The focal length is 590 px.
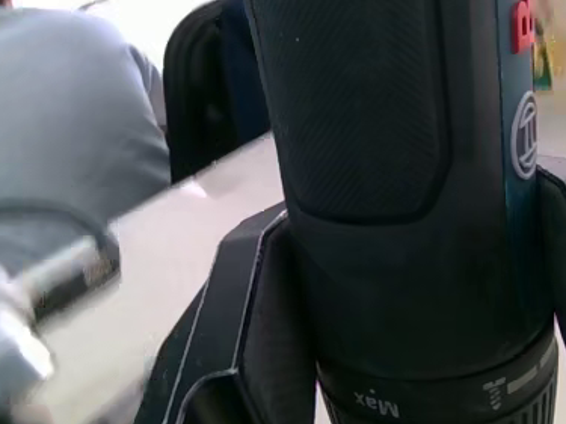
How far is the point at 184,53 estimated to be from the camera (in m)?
0.888

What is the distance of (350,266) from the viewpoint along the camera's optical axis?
0.074 metres

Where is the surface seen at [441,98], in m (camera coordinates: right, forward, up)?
(0.017, 0.062, 0.012)

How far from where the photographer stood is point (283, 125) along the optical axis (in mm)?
73

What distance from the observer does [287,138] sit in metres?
0.073

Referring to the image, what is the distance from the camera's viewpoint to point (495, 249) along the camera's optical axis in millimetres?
70

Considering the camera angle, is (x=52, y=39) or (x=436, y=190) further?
(x=52, y=39)

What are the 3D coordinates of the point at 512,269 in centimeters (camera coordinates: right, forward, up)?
(2.9, 7.2, -0.7)

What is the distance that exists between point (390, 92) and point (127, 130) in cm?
93.5

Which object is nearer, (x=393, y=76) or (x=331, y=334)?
(x=393, y=76)

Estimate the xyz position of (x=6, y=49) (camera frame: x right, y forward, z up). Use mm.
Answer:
(-394, 891, 235)

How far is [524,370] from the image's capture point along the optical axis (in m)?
0.080

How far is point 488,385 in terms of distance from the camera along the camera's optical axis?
0.259ft

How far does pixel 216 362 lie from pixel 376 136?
0.030m

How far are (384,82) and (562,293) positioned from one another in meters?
0.037

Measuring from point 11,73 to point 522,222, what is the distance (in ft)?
3.070

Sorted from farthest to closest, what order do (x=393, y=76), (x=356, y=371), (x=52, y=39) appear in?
1. (x=52, y=39)
2. (x=356, y=371)
3. (x=393, y=76)

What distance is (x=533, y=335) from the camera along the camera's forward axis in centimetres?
7.9

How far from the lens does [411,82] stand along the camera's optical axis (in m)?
0.062

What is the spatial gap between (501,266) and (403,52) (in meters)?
0.030

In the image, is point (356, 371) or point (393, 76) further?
point (356, 371)

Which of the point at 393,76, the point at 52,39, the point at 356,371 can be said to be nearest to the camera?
the point at 393,76

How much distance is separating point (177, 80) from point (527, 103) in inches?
34.20
